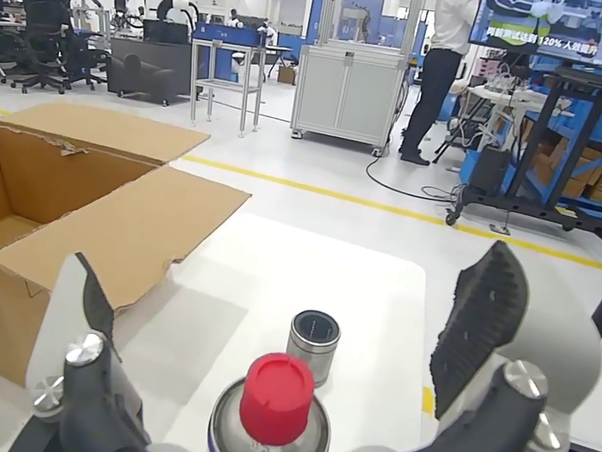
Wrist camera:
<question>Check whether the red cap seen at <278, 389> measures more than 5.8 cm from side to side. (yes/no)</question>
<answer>No</answer>
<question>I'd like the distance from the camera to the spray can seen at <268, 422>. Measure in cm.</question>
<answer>16.1</answer>
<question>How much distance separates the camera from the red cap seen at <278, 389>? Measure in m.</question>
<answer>0.166</answer>
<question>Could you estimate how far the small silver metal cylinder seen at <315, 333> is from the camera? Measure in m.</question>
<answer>0.382</answer>
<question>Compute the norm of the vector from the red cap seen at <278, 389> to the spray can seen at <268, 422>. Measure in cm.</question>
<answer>1.5</answer>
